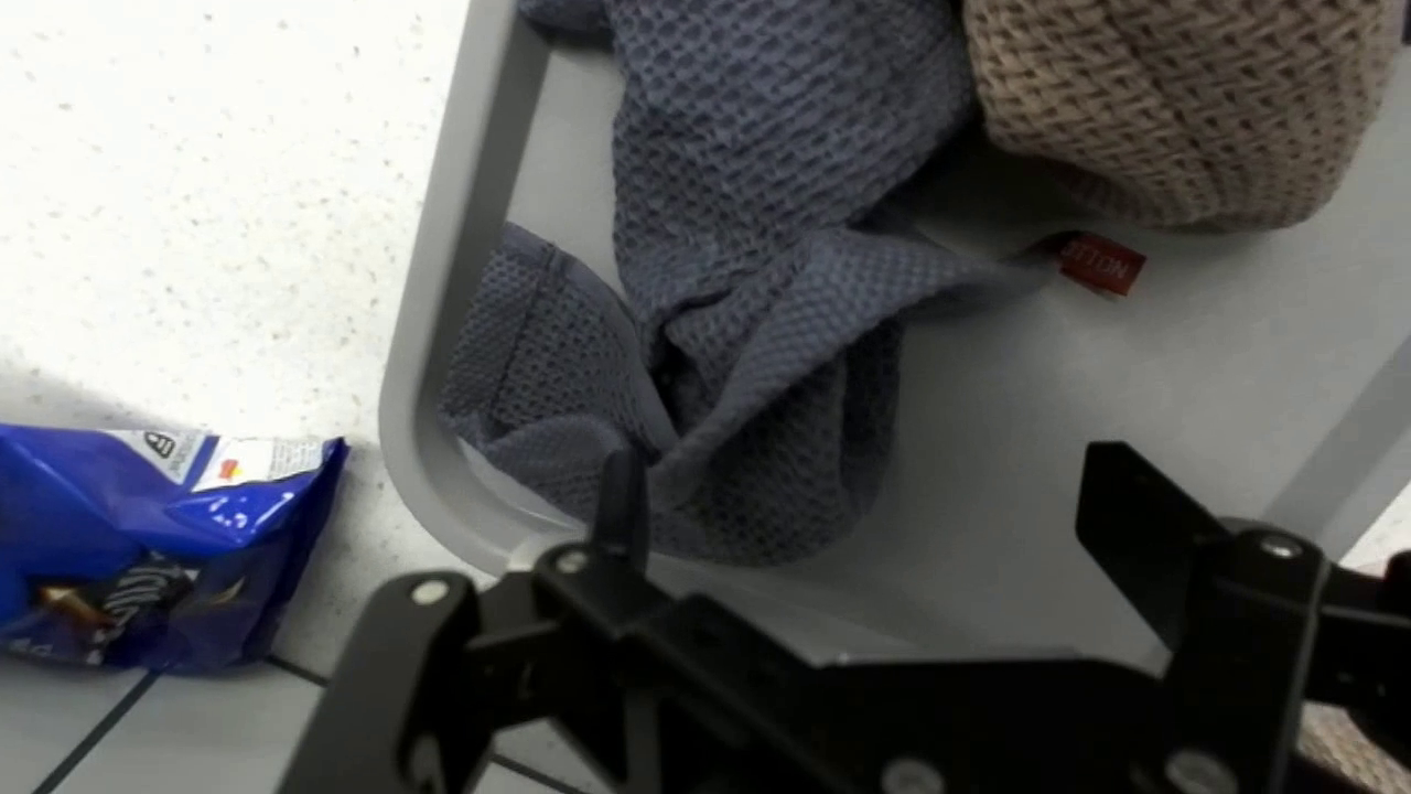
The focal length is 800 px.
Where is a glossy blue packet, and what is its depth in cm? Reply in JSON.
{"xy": [159, 522], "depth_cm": 23.6}
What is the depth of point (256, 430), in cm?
28.3
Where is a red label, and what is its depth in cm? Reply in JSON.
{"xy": [1099, 263], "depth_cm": 23.6}
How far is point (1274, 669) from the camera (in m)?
0.08
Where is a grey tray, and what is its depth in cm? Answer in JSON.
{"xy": [1241, 367], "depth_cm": 24.9}
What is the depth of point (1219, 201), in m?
0.16
